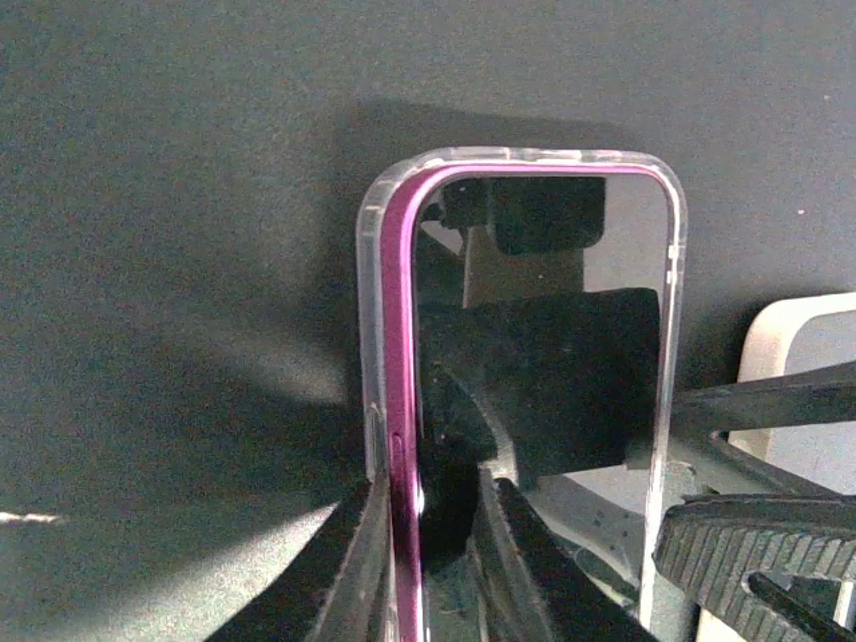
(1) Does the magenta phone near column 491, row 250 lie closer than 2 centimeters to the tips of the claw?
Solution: No.
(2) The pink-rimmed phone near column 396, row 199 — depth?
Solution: 8.1 centimeters from the camera.
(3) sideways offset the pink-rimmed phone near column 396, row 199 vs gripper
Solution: Estimate: 0.6 centimeters left.
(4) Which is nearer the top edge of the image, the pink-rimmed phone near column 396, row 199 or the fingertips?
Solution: The pink-rimmed phone near column 396, row 199 is nearer the top of the image than the fingertips.
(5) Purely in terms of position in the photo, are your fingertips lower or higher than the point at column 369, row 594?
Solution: The fingertips are higher in the photo.
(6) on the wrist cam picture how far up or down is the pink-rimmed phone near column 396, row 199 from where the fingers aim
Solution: I'd say 5.3 centimeters up.
